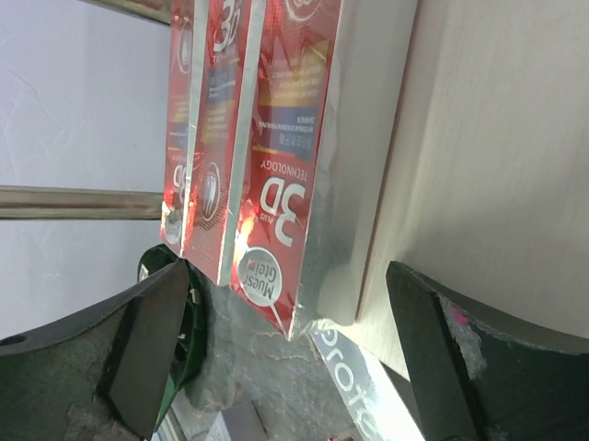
<question>depth of the point at (408, 22)
Use cm. Number only.</question>
<answer>14.4</answer>
<question>dist the point at (510, 424) to the point at (216, 348) (cm)? Number only.</question>
<answer>42.4</answer>
<question>What's the depth to the point at (537, 41) (cm)? Number only.</question>
<answer>11.0</answer>
<question>Going by depth from the camera, is the point at (171, 96) the nearer one relative to the point at (88, 381)?</question>
<answer>no</answer>
